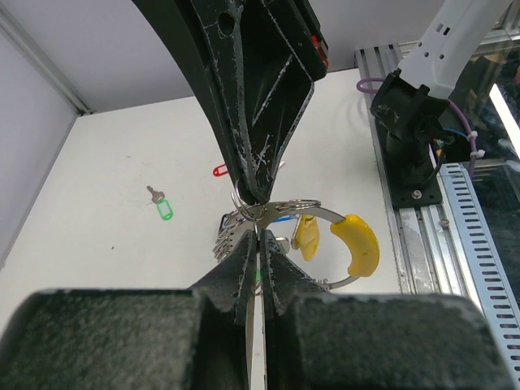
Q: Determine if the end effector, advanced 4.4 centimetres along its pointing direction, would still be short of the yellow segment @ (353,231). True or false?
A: false
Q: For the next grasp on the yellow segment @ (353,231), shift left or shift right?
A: Easy: right.
